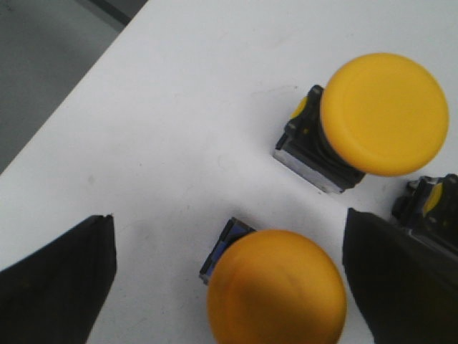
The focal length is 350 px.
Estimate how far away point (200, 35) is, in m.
0.188
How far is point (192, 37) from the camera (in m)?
0.187
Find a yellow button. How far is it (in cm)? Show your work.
Pixel: (385, 111)
Edges: (384, 53), (384, 175)
Size in the image = 175 - 53 = 122 px
Real size: about 3.8 cm
Depth = focal length * real size / size in the image = 350 * 3.8 / 122 = 10.9 cm
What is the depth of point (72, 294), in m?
0.083
